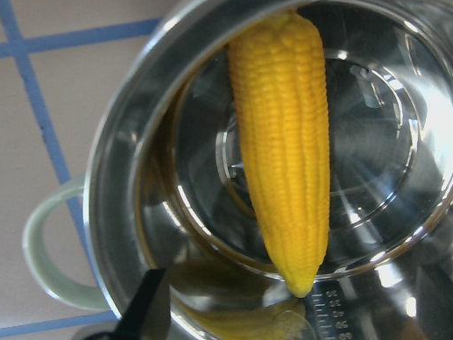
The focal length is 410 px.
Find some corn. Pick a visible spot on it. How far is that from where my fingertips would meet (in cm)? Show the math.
Where the fingertips would meet: pixel (289, 276), depth ≈ 16.0 cm
Corn: pixel (276, 57), depth ≈ 19.3 cm
Forward = object depth − fingertip depth = 19.3 − 16.0 = 3.3 cm
Right of the fingertips ≈ -0.4 cm
Down from the fingertips ≈ -9.3 cm
Straight-line distance = √(forward² + right² + down²) = √(3.3² + (-0.4)² + (-9.3)²) = 9.9 cm
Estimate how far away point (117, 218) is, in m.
0.180
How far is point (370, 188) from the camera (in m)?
0.283
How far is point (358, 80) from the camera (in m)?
0.261
